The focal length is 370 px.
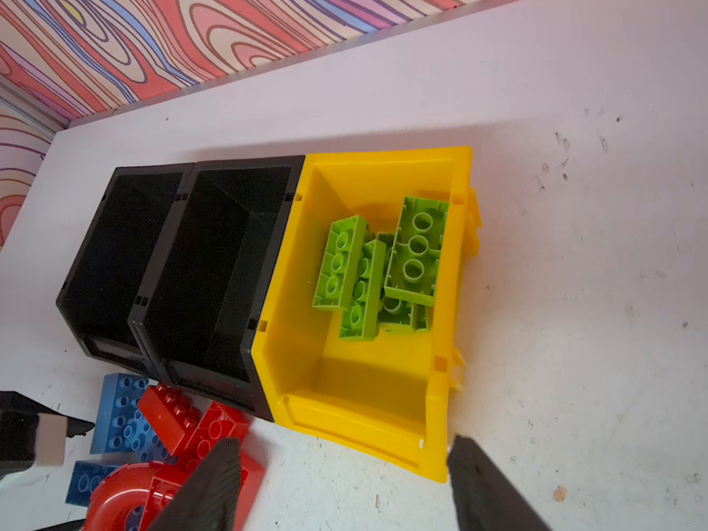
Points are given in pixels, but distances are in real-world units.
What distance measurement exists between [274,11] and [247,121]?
12.7 centimetres

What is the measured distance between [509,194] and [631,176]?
0.080 meters

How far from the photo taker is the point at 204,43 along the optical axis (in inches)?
19.35

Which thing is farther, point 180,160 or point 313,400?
point 180,160

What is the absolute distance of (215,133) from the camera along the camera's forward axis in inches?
18.45

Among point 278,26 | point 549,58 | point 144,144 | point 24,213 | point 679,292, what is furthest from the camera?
point 24,213

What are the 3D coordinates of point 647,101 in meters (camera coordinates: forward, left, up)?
(0.278, -0.220, 0.115)

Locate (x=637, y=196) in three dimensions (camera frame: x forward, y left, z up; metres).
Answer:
(0.259, -0.196, 0.045)

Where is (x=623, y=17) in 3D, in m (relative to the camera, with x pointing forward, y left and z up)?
(0.311, -0.229, 0.197)

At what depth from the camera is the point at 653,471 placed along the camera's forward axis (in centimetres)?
21.0

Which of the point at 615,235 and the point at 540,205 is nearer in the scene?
the point at 615,235

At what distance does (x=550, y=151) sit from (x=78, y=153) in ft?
2.299

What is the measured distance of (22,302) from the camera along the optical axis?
51.1cm

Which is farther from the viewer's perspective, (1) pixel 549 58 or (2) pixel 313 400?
(1) pixel 549 58

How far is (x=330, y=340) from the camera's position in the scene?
0.304m

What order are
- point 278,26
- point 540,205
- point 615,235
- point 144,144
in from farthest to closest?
1. point 144,144
2. point 278,26
3. point 540,205
4. point 615,235

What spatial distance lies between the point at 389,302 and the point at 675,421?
17.0 cm

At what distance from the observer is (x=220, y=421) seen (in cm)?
30.3

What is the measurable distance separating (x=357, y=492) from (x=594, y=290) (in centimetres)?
20.5

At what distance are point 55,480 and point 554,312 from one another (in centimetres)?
48.3

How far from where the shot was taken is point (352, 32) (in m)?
0.444

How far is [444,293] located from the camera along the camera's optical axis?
211 mm

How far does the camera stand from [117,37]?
19.93 inches
